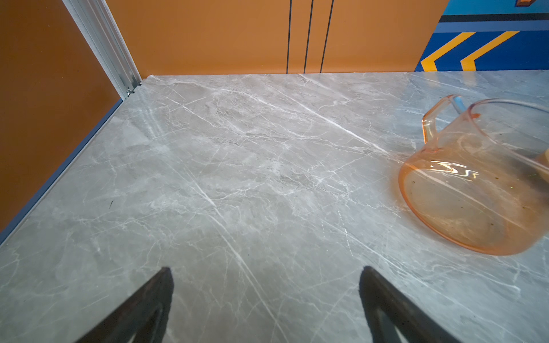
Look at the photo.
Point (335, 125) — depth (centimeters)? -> 27.7 centimeters
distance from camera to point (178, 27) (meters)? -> 0.361 meters
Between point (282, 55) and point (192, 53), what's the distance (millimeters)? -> 185 millimeters
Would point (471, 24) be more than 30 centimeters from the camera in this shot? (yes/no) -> Yes
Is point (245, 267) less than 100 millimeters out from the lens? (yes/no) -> No
